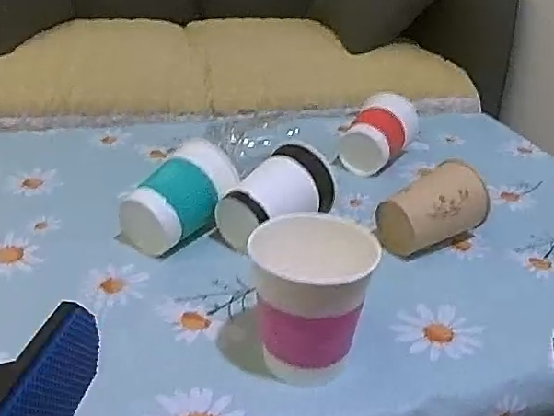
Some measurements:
To group a napkin with the brown cup at x=445, y=200, which side of the photo, right or left, should it be placed on?
Answer:
Right.
To reach the teal-banded cup at x=169, y=208 starting at the red-banded cup at x=384, y=125, which would be the wrong way to move in the image, right or left?
Answer:
Right.
With the origin at the teal-banded cup at x=169, y=208 and x increasing to the right in the image, is the red-banded cup at x=384, y=125's x coordinate negative or positive?
Answer:
Positive.
